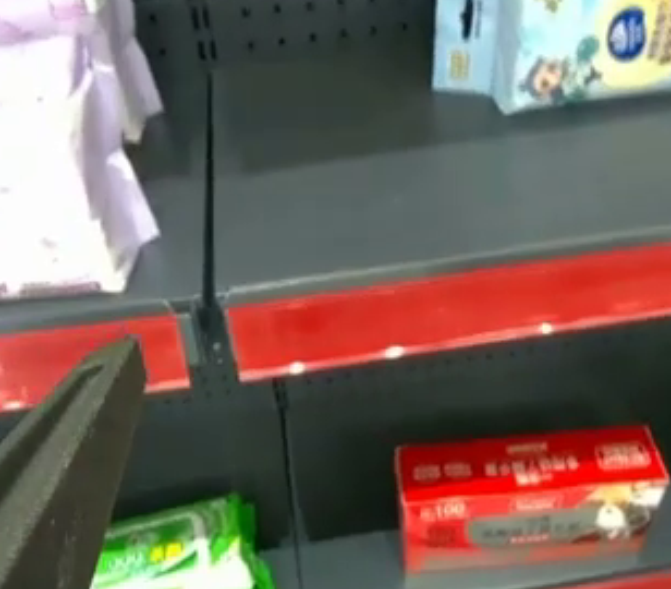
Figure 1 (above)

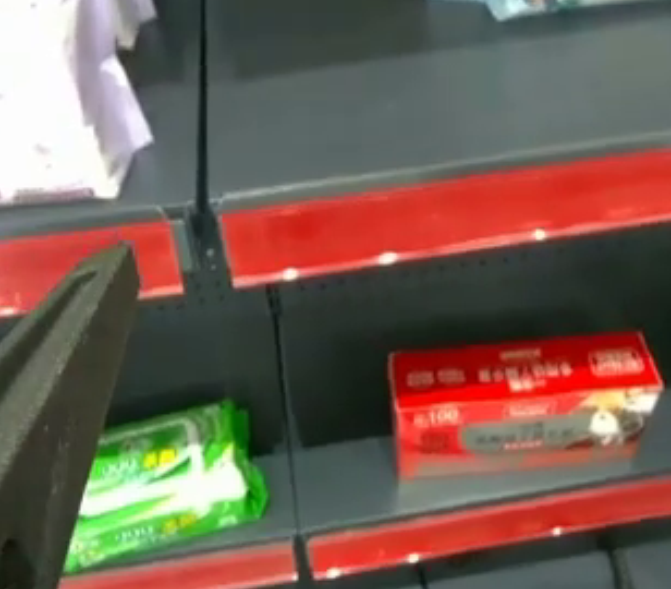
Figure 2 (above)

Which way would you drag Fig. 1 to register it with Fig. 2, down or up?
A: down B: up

B: up

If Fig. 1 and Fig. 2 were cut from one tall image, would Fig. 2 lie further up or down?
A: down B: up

A: down

